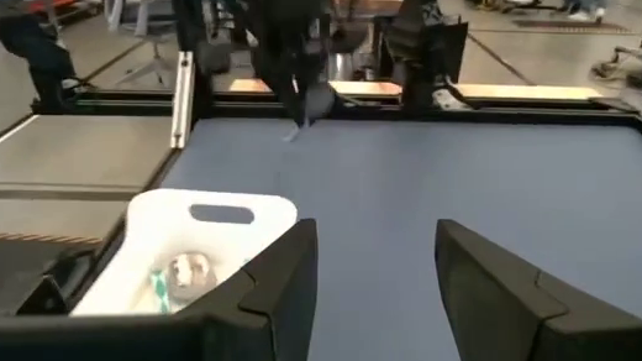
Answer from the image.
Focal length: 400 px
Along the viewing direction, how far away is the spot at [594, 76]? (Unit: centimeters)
316.2

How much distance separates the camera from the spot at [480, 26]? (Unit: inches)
170.6

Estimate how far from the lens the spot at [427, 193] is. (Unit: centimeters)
49.0

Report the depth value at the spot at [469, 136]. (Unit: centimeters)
62.2

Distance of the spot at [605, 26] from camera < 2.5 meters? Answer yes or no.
No.

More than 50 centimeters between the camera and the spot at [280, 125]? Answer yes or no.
Yes.

